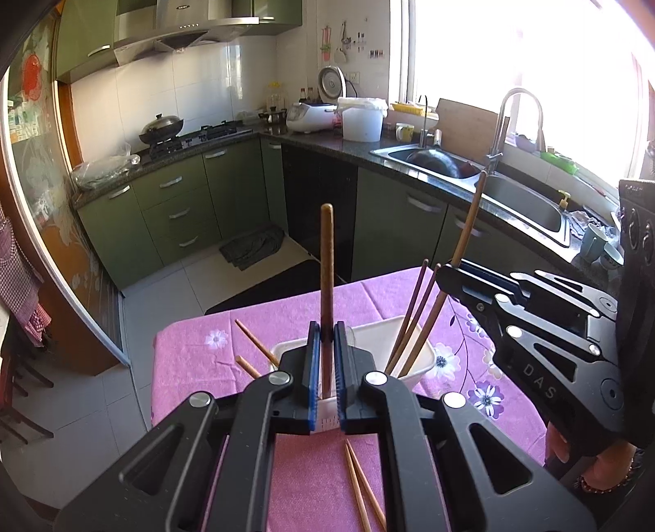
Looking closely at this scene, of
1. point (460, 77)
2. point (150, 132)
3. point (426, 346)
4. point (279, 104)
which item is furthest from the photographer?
point (279, 104)

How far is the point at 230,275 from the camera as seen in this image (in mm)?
1585

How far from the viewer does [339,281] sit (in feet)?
4.78

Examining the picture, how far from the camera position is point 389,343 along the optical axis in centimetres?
24.1

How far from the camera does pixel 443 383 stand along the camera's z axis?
33.2 cm

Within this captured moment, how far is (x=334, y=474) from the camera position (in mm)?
241

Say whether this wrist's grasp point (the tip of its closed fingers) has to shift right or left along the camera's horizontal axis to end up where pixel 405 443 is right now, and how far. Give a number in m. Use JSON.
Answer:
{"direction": "right", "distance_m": 0.022}

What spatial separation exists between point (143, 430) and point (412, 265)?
4.721ft

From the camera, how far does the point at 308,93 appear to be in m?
1.53

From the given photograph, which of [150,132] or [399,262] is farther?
[150,132]

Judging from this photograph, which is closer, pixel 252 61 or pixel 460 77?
pixel 460 77

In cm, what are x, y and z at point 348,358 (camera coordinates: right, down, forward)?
(0.9, 3.6, 9.5)

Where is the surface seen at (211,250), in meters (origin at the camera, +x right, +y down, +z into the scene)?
(-0.861, -0.135, 1.779)

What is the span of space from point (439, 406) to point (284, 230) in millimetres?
1794

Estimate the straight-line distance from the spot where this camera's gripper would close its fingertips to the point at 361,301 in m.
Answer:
0.34

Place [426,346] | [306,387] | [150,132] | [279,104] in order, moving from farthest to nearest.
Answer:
[279,104], [150,132], [426,346], [306,387]

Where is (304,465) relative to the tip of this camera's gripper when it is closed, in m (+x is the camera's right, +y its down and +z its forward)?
(-0.026, 0.219, 0.120)

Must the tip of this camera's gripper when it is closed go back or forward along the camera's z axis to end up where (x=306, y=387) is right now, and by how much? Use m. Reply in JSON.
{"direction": "back", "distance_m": 0.051}

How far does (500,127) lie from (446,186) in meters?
0.46

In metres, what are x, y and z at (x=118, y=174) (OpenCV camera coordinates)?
(-1.235, -0.558, 1.043)

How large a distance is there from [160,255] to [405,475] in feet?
5.95

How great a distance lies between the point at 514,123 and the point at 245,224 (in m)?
1.84

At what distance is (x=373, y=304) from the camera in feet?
1.51

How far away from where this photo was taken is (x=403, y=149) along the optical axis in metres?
1.02

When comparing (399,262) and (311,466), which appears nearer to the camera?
(311,466)

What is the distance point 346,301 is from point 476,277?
0.35 m

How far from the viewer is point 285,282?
1.53 metres
